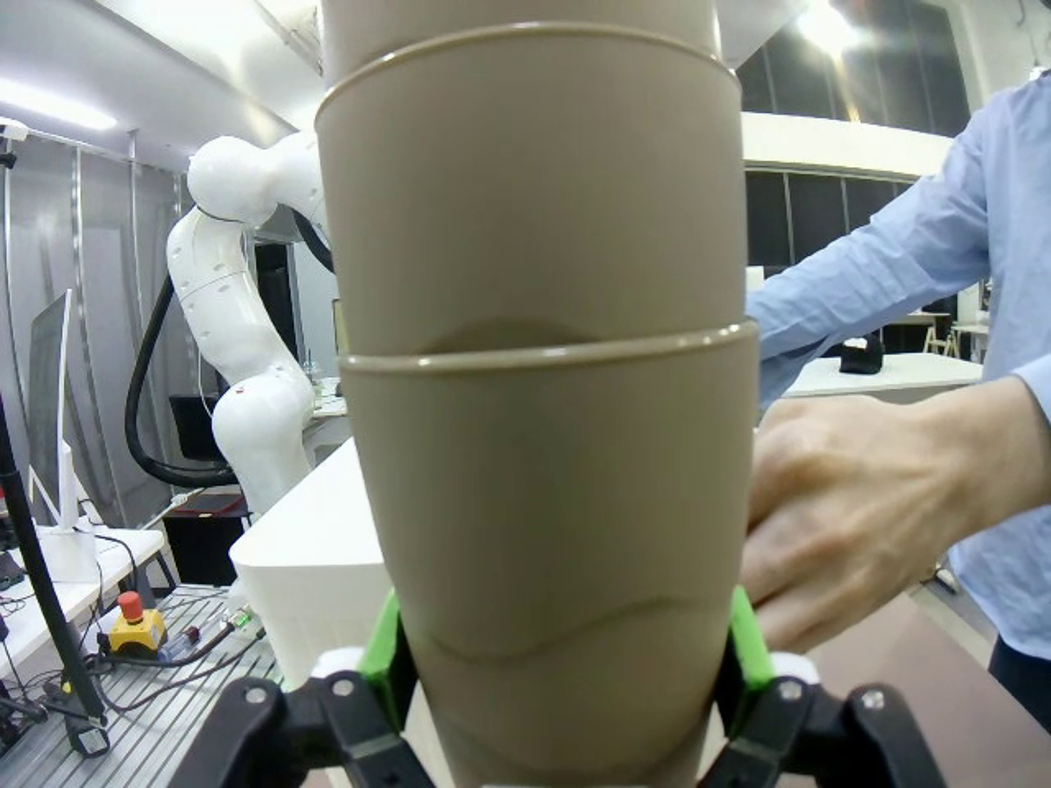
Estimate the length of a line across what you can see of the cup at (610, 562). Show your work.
Real span ≈ 6.3 cm
Edges: (393, 581), (739, 552)
Span in the image = √((739 − 393)² + (581 − 552)²) = 347 px
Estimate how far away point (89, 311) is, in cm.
296.8
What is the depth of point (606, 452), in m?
0.081
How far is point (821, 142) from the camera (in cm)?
488.7
